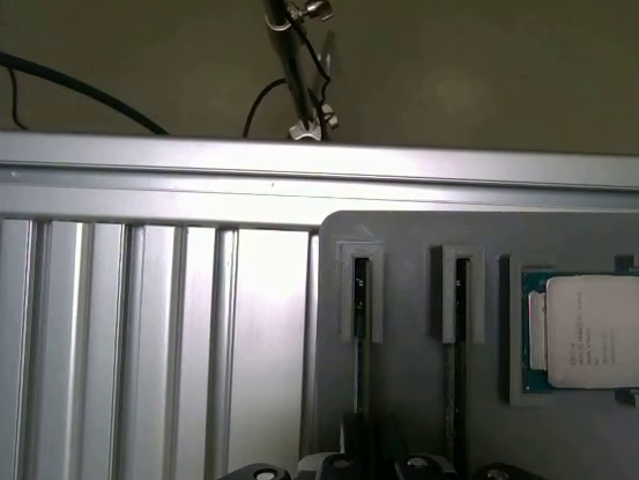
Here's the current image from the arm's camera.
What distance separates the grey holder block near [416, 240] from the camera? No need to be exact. 7 inches
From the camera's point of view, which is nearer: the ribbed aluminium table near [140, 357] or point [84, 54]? the ribbed aluminium table near [140, 357]
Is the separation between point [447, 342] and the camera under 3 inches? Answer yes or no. no
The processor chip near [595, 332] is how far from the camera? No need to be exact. 7 inches
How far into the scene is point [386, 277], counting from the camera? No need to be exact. 7 inches
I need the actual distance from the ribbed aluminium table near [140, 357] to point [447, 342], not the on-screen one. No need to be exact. 5 inches
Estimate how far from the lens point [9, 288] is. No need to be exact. 8 inches
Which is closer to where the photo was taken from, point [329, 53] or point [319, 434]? point [319, 434]
